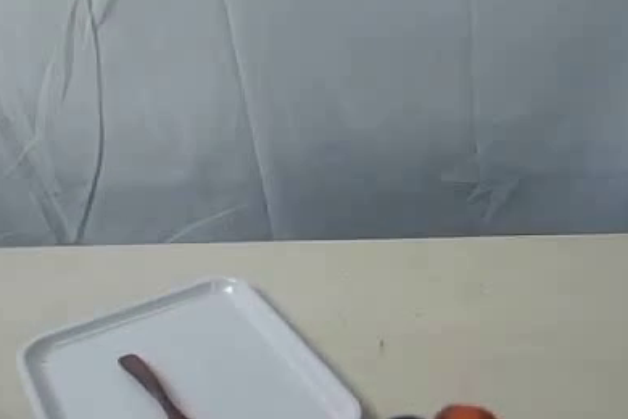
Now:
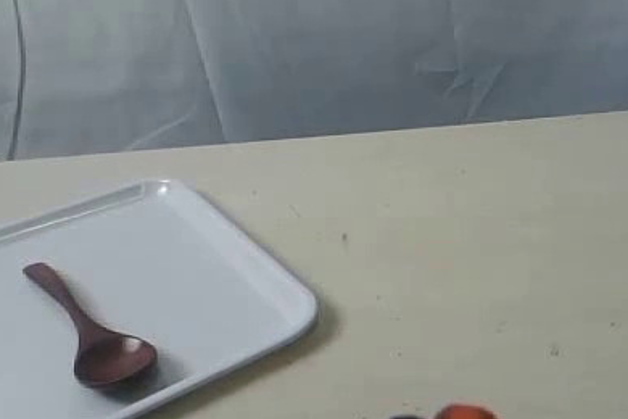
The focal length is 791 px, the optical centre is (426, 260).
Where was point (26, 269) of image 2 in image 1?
[121, 360]
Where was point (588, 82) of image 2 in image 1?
[592, 199]
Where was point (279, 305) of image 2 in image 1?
[330, 408]
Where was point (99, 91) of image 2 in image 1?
[165, 182]
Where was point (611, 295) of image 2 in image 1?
[602, 416]
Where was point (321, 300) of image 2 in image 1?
[364, 405]
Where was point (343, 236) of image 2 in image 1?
[382, 343]
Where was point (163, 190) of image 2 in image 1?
[229, 289]
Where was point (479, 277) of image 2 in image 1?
[494, 391]
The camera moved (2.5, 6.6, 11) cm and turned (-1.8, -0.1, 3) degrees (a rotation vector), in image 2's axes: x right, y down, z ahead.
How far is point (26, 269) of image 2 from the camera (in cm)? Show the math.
Same point in image 1: (121, 360)
Lens distortion: small
Corrected for the turn = (121, 360) rotated by (1.8, 0.1, -3) degrees = (129, 350)
Parallax in x = 129 - 26 = 103 px
Pixels from centre = 129 - 426 = -297 px
Depth = (focal length * move right - pixels from centre * move ahead) / parallax = (791 * 2.5 - (-297) * 11) / 103 = (1977.5 - (-3267)) / 103 = 5244.5 / 103 = 50.9 cm
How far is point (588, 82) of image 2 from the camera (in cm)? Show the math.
Same point in image 1: (592, 199)
Lens distortion: small
Corrected for the turn = (592, 199) rotated by (1.8, 0.1, -3) degrees = (590, 165)
Parallax in y = 165 - 82 = 83 px
Pixels from centre = 165 - 260 = -95 px
Depth = (focal length * move down - pixels from centre * move ahead) / parallax = (791 * 6.6 - (-95) * 11) / 83 = (5220.6 - (-1045)) / 83 = 6265.6 / 83 = 75.5 cm
